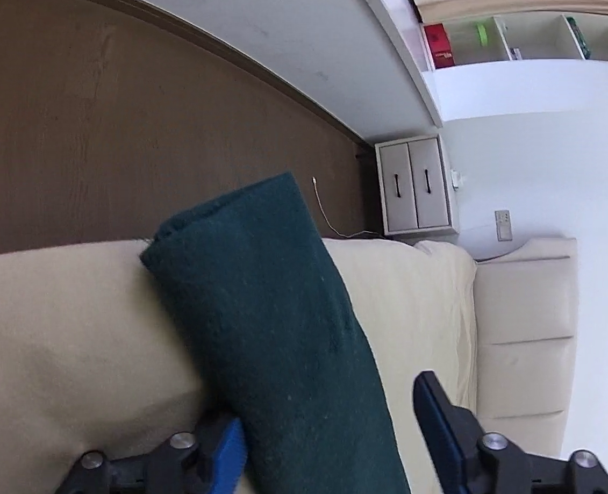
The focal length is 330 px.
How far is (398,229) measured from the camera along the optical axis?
5.012 feet

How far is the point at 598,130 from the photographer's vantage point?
1108mm

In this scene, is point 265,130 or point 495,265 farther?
point 495,265

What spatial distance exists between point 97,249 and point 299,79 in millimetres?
1123

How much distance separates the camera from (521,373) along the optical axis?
1.31 meters

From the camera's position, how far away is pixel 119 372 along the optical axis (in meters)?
0.08

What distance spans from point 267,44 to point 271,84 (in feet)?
0.75

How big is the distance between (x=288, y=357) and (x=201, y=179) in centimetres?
72.9

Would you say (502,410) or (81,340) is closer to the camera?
(81,340)

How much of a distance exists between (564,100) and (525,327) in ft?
3.81

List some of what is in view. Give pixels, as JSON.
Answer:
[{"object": "dark green knitted sweater", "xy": [282, 349]}]

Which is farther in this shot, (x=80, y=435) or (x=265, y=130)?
(x=265, y=130)

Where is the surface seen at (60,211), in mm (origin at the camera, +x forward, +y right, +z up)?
(462, -429, 78)

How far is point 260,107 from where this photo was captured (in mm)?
990

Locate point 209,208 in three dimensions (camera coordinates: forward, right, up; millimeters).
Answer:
(104, -31, 13)

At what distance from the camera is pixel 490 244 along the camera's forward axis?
62.37 inches

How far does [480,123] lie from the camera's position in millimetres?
1356

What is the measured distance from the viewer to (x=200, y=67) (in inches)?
30.49
